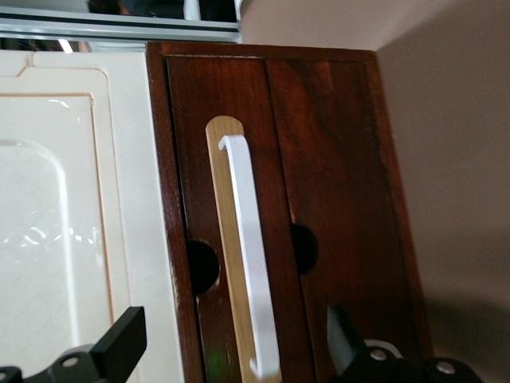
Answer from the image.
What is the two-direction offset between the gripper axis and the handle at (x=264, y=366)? 17 millimetres right, then 57 millimetres down
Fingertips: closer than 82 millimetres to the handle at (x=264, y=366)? yep
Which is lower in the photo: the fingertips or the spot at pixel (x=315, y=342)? the spot at pixel (x=315, y=342)
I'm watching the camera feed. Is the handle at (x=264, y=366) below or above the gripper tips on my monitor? below
